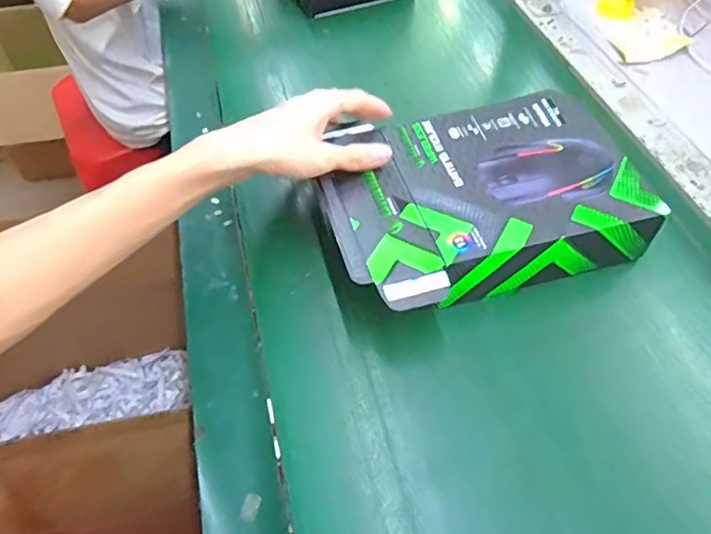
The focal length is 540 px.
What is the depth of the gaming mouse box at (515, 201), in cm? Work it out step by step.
Edge pixels: (341, 258), (666, 203)
Actual size: about 27.1 cm
Size in the image = sqrt((666 - 341)^2 + (258 - 203)^2) = 330 px
Depth = focal length * actual size / size in the image = 540 * 27.1 / 330 = 44.3 cm
